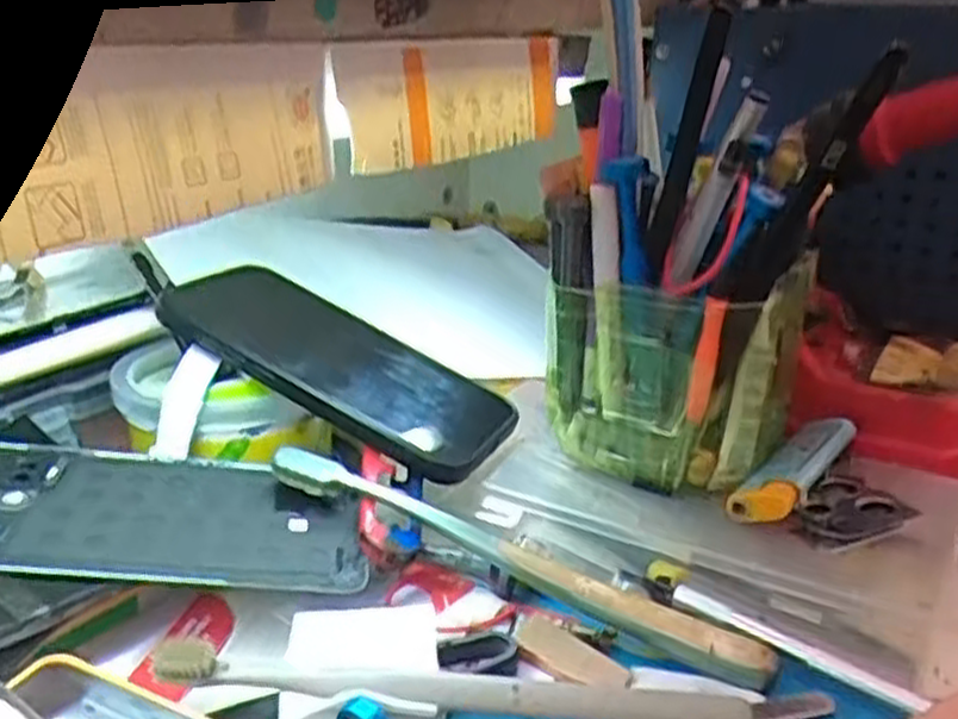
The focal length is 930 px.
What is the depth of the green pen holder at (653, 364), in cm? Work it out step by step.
Edge pixels: (546, 371), (794, 371)
True span across the view ≈ 9.7 cm
Apparent span = 794 − 546 = 248 px
Depth = focal length × true span ÷ apparent span = 930 × 9.7 ÷ 248 = 36.4 cm
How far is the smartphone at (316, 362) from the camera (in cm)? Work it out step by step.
Edge pixels: (170, 286), (487, 459)
True span across the view ≈ 14.9 cm
Apparent span = √((487 − 170)² + (459 − 286)²) = 361 px
Depth = focal length × true span ÷ apparent span = 930 × 14.9 ÷ 361 = 38.4 cm
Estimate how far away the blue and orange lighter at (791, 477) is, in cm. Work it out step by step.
Edge pixels: (741, 522), (849, 419)
True span across the view ≈ 5.7 cm
Apparent span = √((849 − 741)² + (522 − 419)²) = 149 px
Depth = focal length × true span ÷ apparent span = 930 × 5.7 ÷ 149 = 35.6 cm
